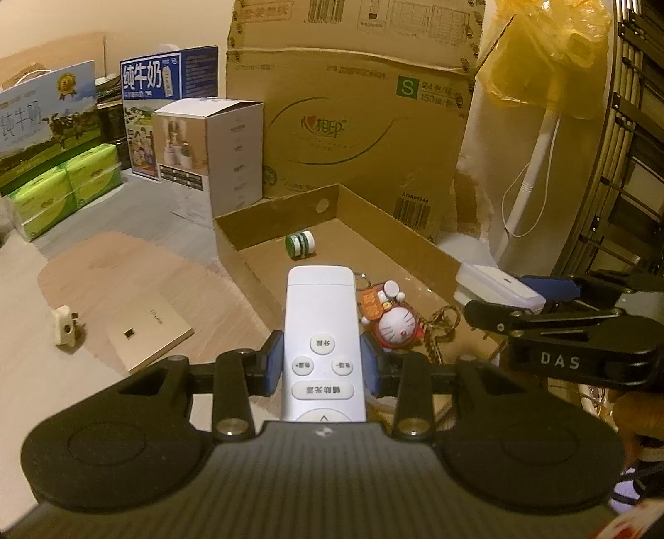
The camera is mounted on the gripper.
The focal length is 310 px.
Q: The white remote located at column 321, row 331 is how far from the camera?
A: 0.148 m
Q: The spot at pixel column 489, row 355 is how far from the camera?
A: 0.318 m
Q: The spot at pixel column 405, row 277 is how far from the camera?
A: 0.415 m
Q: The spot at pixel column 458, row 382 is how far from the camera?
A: 0.082 m
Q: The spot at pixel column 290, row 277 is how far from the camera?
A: 0.173 m
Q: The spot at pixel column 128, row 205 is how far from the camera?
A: 0.501 m
